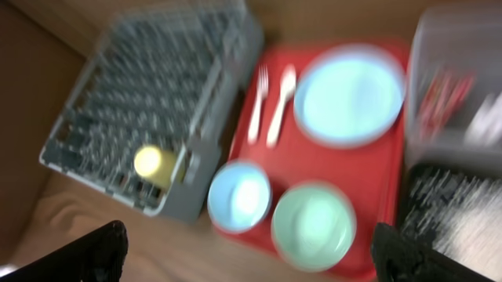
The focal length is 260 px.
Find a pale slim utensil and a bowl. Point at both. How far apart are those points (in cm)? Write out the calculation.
Pale slim utensil: at (288, 79), depth ≈ 53.1 cm
Bowl: at (314, 215), depth ≈ 41.6 cm
Difference across the image ≈ 25.2 cm
Depth difference = 53.1 - 41.6 = 11.5 cm
Straight-line distance = sqrt(difference across the image^2 + depth difference^2) = sqrt(25.2^2 + 11.5^2) = 27.7 cm
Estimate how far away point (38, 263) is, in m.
0.061
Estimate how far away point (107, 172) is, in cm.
65.7
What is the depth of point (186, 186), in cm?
47.2
